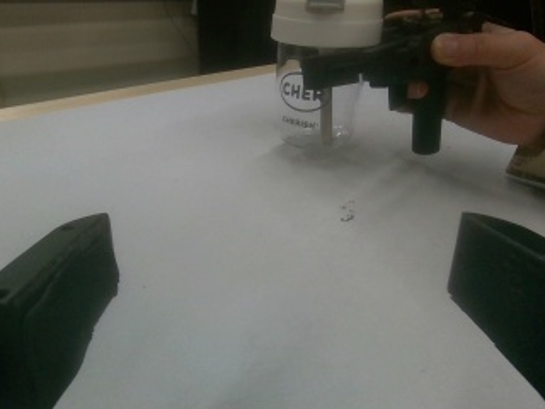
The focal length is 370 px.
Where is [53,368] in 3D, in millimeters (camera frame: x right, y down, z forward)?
(-38, 29, 61)

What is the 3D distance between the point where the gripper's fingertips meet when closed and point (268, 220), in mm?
130

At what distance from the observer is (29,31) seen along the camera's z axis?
1.24 meters

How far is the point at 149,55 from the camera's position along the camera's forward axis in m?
1.67

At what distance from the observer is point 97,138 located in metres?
0.32

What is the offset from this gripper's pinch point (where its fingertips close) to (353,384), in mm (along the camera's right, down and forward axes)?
(31, 66, 38)

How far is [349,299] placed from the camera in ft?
0.63

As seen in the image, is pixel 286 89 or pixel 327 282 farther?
pixel 286 89

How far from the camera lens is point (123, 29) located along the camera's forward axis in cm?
151.7

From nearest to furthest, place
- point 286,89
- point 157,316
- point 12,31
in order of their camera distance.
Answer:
point 157,316
point 286,89
point 12,31

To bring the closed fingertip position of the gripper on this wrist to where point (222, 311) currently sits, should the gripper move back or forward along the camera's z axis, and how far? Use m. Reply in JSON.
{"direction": "forward", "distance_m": 0.061}

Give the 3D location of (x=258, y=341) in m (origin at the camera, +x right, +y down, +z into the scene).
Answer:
(-0.007, 0.060, 0.161)

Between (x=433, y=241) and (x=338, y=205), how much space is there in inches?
2.57

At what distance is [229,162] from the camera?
1.002ft

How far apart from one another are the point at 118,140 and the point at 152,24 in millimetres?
1547

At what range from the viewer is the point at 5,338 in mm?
53

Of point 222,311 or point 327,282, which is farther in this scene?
point 327,282

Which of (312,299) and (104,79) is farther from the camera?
(104,79)

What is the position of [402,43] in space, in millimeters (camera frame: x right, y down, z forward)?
(87, -109, 255)

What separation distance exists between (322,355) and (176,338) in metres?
0.06

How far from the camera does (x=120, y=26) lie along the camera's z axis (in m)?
1.50

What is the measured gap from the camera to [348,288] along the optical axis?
19.8 cm

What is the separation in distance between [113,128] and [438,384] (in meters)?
0.32

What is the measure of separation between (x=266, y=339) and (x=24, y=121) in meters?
0.32

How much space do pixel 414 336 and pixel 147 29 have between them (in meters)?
1.77

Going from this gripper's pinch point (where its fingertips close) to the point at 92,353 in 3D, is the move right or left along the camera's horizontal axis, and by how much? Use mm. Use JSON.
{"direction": "left", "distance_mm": 76}

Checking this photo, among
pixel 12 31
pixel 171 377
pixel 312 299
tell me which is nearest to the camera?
pixel 171 377
